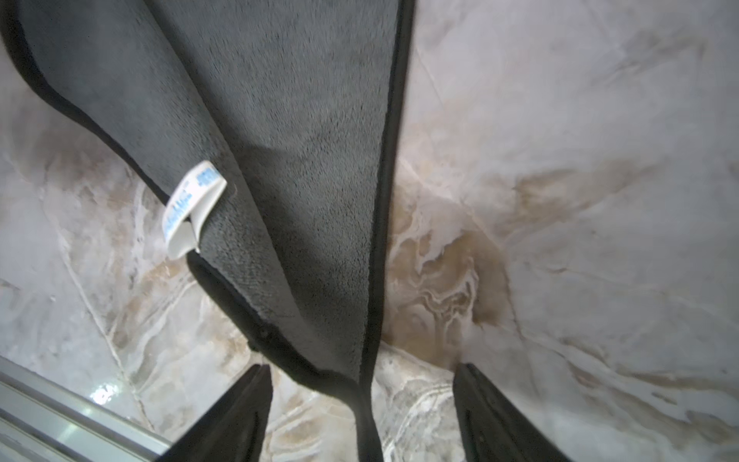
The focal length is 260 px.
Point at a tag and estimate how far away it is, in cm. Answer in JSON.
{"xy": [198, 191], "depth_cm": 11.2}
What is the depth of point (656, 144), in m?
0.110
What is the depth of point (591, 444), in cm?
11.8
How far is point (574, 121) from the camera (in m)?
0.117
